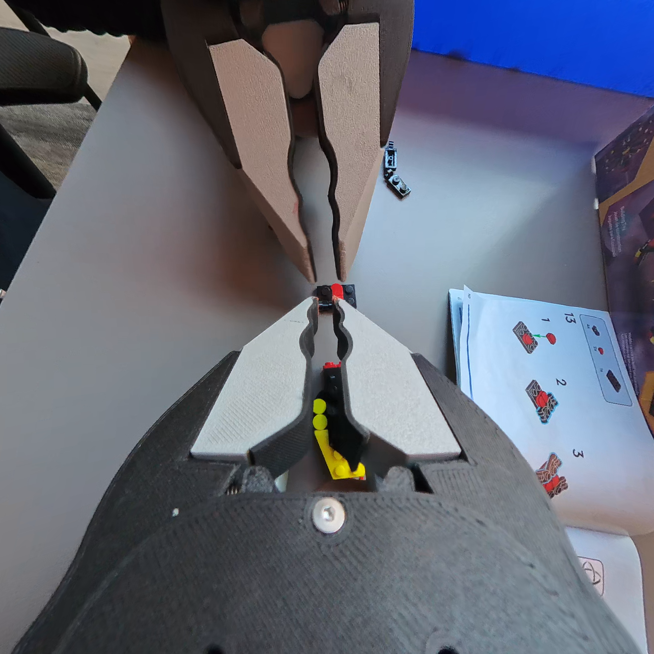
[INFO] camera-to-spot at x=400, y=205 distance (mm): 192
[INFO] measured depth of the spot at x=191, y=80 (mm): 107
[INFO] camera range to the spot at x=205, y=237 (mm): 183
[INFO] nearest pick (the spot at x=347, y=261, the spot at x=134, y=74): spot at x=347, y=261
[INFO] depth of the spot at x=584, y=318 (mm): 171
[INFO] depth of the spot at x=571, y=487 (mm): 133
